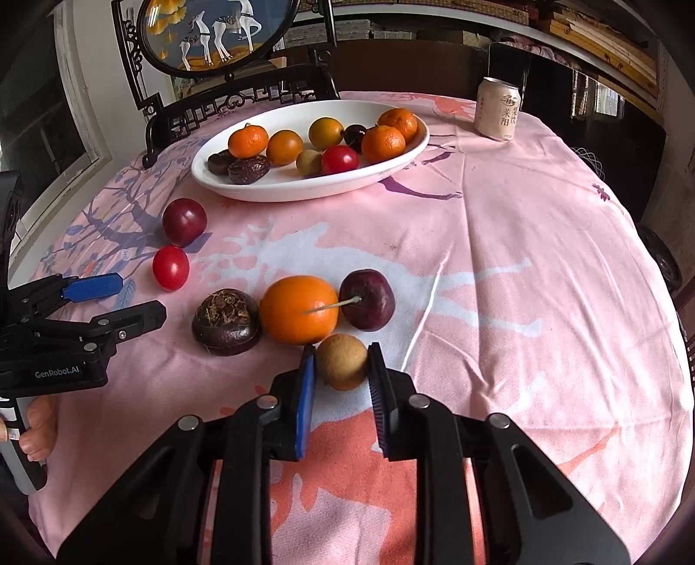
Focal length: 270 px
[request] Along the viewing direction, how far away is the brown passion fruit at <226, 322>?
A. 126 mm
B. 85 mm
C. 186 mm
[reply] A
[request] What's the z-distance of the stem at <341, 304> from the camera?
A. 237 mm
B. 457 mm
C. 123 mm
[reply] C
[request] depth from camera for the small tan longan at <342, 361>
A. 157 mm
B. 230 mm
C. 107 mm
D. 73 mm
[reply] C
[request] Order the drink can at <498, 109> and the spot at <547, 384> by distance to the camera: which is closest?
A. the drink can at <498, 109>
B. the spot at <547, 384>
[reply] B
[request] Judge whether the spot at <204, 437> lies more than 100 mm away from the camera.
A. No
B. Yes
[reply] A
[request] Is the spot at <347, 489> farther from the camera than the spot at <468, 382>?
A. Yes
B. No
[reply] B
